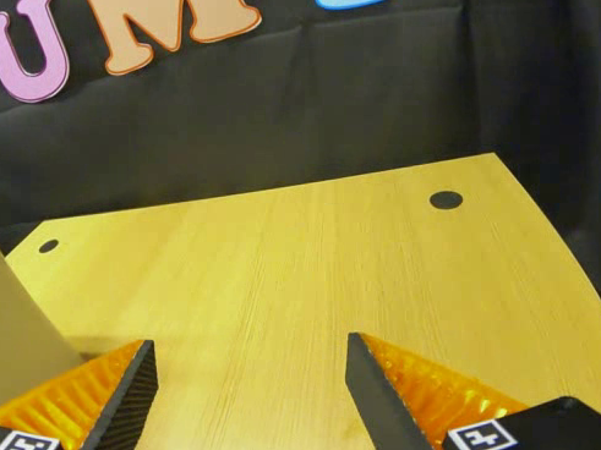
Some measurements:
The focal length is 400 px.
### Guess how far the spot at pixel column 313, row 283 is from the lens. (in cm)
52.6 cm

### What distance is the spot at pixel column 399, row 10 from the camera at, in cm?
63.5 cm

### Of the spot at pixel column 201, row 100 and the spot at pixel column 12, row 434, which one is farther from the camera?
the spot at pixel column 201, row 100

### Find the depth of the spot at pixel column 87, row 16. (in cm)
66.4 cm

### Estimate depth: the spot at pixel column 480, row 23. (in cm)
62.8 cm

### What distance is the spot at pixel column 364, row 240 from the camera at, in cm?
58.9 cm

